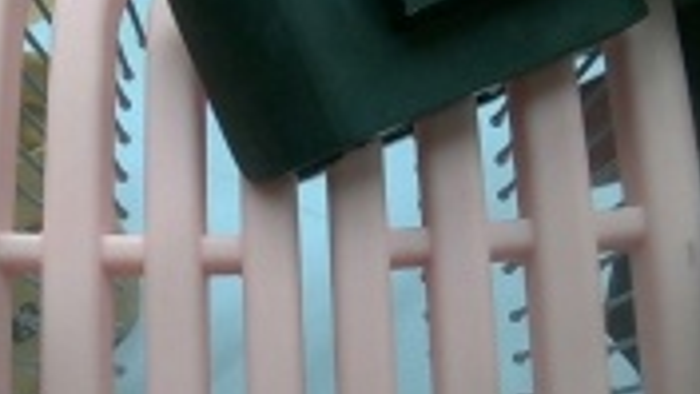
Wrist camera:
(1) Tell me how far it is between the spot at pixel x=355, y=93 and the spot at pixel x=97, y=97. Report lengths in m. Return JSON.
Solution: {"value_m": 0.025}
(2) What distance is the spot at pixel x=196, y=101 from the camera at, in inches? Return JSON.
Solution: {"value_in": 3.3}
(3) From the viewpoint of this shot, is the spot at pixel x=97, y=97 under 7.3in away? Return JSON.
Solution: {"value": true}
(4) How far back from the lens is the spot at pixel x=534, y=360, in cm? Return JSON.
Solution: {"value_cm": 8.2}
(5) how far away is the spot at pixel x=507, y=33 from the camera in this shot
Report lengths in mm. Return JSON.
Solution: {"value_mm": 78}
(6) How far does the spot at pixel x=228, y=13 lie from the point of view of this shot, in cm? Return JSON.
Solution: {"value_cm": 7.6}
